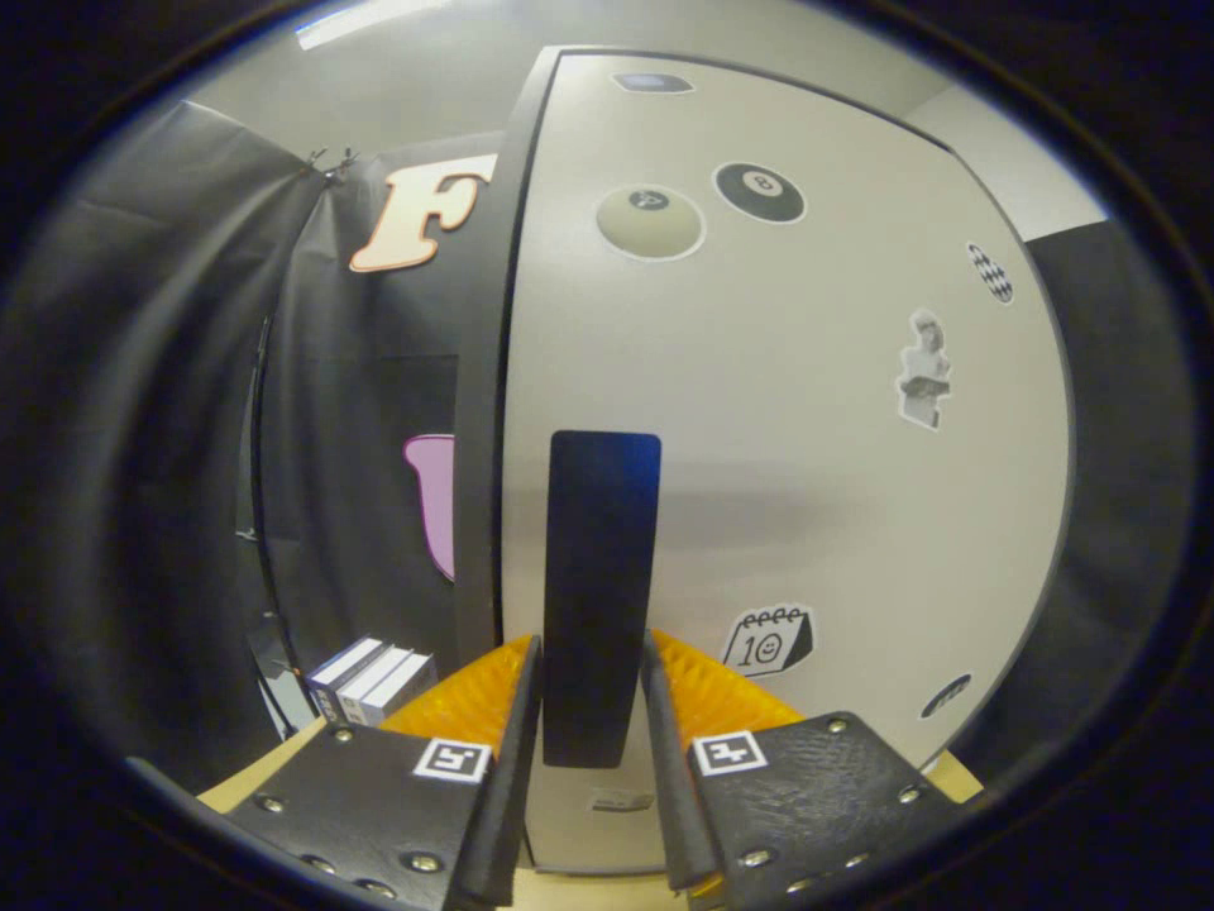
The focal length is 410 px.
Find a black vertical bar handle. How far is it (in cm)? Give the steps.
Position in the image: (602, 463)
Opposite edges: (545, 597), (647, 602)
Size in the image = sqrt((647 - 545)^2 + (602 - 597)^2) = 102 px
Actual size ≈ 2.9 cm
Distance from the camera = focal length * actual size / size in the image = 410 * 2.9 / 102 = 11.7 cm
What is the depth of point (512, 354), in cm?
14.1
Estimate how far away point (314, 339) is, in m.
0.524
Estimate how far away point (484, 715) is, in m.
0.081
